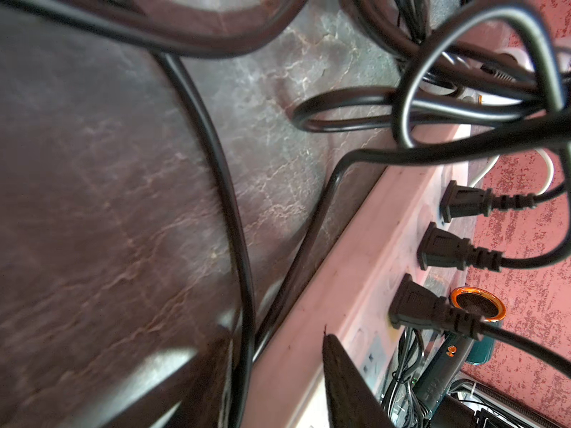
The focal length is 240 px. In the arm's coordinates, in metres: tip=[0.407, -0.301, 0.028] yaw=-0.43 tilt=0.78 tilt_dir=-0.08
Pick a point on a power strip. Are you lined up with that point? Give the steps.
Power strip: at (343, 304)
Where the gripper would land if lowered vertically: (259, 332)
Offset right in the picture ≈ 0.030 m
Offset up in the picture ≈ 0.009 m
Picture right, in the arm's axes = (cos(yaw), sin(yaw)) = (cos(-0.43), sin(-0.43)) = (0.909, -0.417)
Picture up, in the arm's axes = (-sin(yaw), cos(yaw)) = (0.417, 0.909)
Move = offset right × picture right + offset up × picture up = 0.030 × (0.909, -0.417) + 0.009 × (0.417, 0.909) = (0.031, -0.004) m
Target = tip + move = (0.407, -0.301) + (0.031, -0.004) = (0.438, -0.305) m
Length of the move = √(0.031² + (-0.004)²) = 0.031 m
Lined up (within 0.02 m)? 0.031 ≥ 0.02, so no
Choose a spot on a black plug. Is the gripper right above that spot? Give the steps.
Black plug: at (445, 250)
Where the gripper would land if lowered vertically: (259, 332)
Offset right in the picture ≈ 0.110 m
Offset up in the picture ≈ 0.016 m
Picture right, in the arm's axes = (cos(yaw), sin(yaw)) = (cos(-0.43), sin(-0.43)) = (0.909, -0.417)
Picture up, in the arm's axes = (-sin(yaw), cos(yaw)) = (0.417, 0.909)
Move = offset right × picture right + offset up × picture up = 0.110 × (0.909, -0.417) + 0.016 × (0.417, 0.909) = (0.107, -0.031) m
Target = tip + move = (0.407, -0.301) + (0.107, -0.031) = (0.514, -0.332) m
Length of the move = √(0.107² + (-0.031)²) = 0.111 m
Lined up (within 0.02 m)? 0.111 ≥ 0.02, so no
